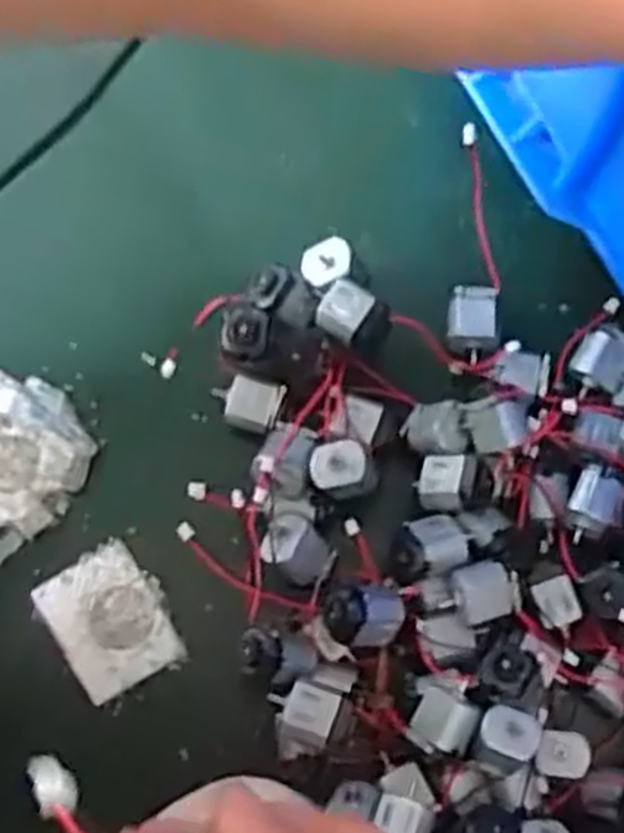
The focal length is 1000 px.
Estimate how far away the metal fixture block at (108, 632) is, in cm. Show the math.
Edges: (82, 555), (157, 674)
Actual size ≈ 4.9 cm
Apparent size = √((157 - 82)² + (674 - 555)²) = 141 px
Distance from the camera = focal length × actual size / apparent size = 1000 × 4.9 / 141 = 34.8 cm
